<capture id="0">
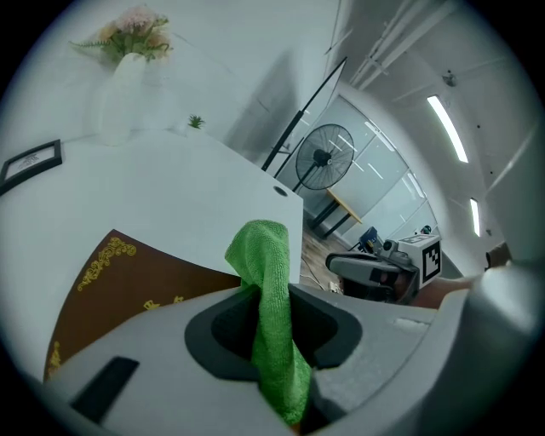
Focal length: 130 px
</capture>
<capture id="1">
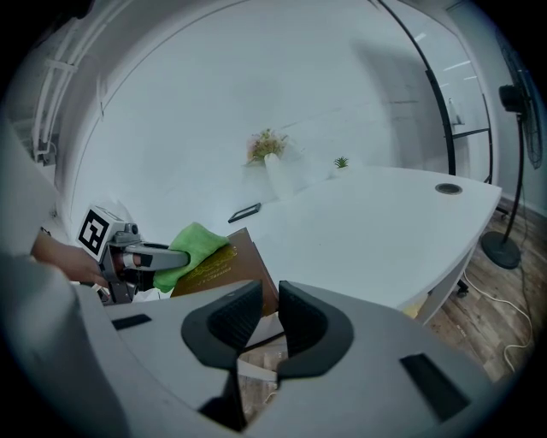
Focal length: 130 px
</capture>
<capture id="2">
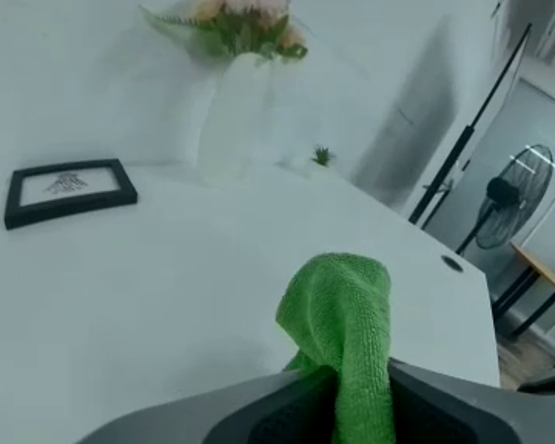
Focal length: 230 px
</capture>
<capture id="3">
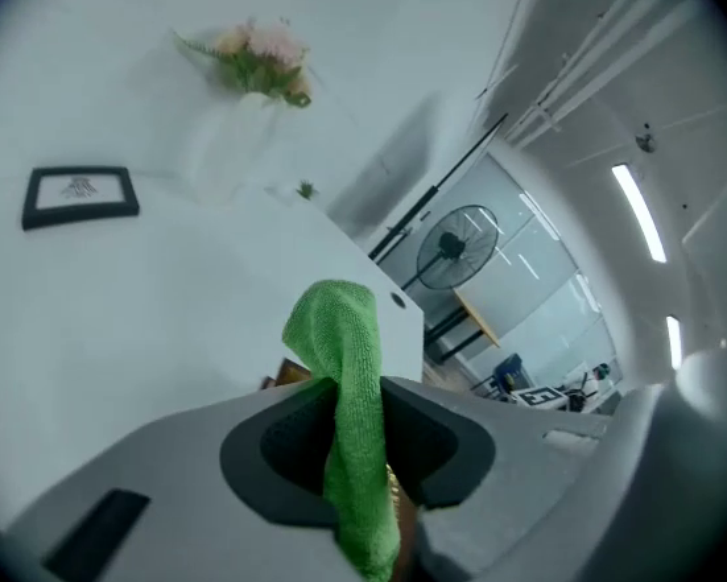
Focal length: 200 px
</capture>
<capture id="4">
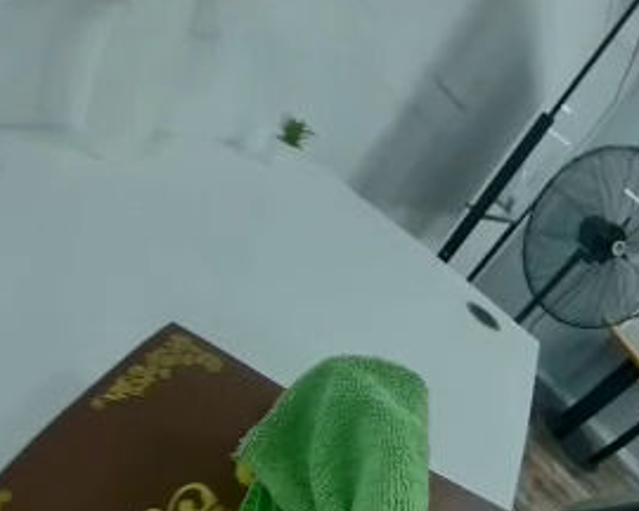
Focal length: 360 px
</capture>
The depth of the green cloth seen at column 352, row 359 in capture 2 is 0.3 ft.
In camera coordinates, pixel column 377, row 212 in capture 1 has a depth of 0.7 ft.
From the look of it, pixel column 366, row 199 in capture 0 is 8.3 ft from the camera.
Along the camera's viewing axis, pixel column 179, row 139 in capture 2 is 1.3 ft out.
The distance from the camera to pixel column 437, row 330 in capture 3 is 8.5 ft.
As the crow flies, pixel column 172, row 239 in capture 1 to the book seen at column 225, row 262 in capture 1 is 2.9 ft.
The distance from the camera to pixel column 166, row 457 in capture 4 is 0.3 ft.
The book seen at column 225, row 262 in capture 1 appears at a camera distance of 0.6 ft.
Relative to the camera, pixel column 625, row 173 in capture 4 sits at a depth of 3.8 ft.
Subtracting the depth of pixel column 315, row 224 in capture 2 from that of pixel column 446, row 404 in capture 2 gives -1.1 ft.
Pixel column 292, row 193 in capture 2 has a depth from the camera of 1.6 ft.
